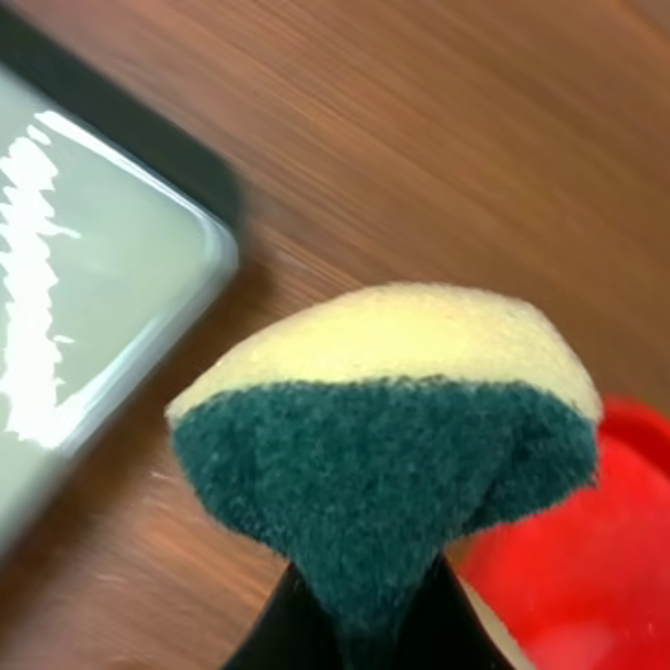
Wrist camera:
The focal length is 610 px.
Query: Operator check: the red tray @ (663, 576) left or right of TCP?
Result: right
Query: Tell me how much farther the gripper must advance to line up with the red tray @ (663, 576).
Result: ~12.1 cm
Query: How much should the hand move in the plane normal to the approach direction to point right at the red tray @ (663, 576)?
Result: 12.8 cm to the right, then 13.9 cm down
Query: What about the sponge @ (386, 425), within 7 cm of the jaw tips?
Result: yes
